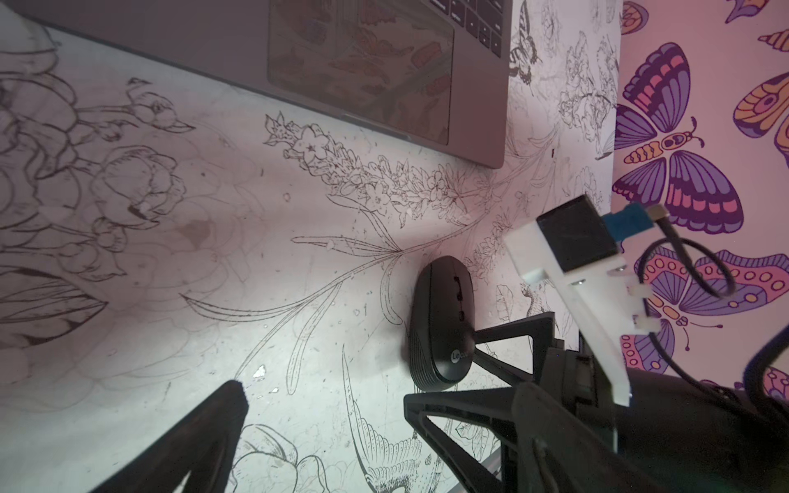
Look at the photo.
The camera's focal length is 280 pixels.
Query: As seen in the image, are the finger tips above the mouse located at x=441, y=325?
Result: no
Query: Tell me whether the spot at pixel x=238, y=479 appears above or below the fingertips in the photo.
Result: below
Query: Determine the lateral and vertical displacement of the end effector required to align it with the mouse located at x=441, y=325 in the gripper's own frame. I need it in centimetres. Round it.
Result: 4 cm to the right / 5 cm down
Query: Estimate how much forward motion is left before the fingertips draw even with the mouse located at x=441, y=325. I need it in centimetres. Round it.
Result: 9 cm
